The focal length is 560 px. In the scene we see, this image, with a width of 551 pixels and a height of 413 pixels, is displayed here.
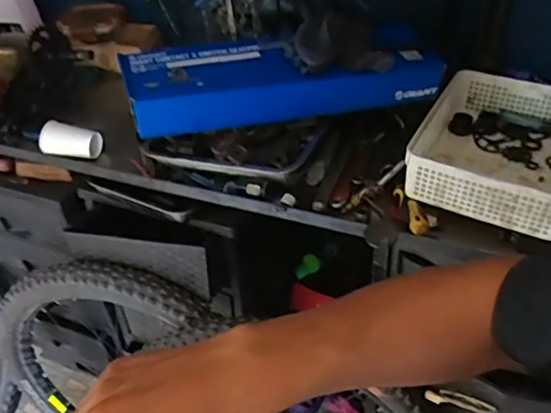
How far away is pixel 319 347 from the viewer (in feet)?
1.153

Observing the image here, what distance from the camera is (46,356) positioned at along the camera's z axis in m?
1.707

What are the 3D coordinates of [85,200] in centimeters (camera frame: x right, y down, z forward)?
(-39.4, -1.2, 116.8)

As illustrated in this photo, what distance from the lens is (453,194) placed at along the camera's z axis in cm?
82.4

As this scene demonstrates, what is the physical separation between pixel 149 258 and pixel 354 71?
517mm

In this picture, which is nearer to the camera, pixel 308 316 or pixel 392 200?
pixel 308 316

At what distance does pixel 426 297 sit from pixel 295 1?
2.639 feet

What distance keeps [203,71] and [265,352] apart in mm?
634

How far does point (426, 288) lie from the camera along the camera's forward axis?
38.3 centimetres

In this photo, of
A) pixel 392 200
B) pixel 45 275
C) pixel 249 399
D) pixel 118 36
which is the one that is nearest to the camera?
pixel 249 399

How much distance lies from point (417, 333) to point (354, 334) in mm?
46

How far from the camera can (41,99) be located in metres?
1.188

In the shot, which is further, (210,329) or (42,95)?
(42,95)

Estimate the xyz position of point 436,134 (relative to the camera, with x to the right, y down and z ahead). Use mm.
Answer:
(282, -126, 985)

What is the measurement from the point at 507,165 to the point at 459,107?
0.561 feet

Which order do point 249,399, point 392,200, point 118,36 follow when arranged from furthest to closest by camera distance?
point 118,36 → point 392,200 → point 249,399

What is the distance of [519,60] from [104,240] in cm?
86.8

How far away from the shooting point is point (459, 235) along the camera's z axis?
0.840m

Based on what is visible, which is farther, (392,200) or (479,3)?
(479,3)

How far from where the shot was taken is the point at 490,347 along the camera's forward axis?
388 mm

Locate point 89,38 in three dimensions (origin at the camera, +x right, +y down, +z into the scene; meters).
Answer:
(-0.406, -0.365, 1.226)

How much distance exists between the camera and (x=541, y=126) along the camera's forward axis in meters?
1.014

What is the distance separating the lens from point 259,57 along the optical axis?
936 millimetres
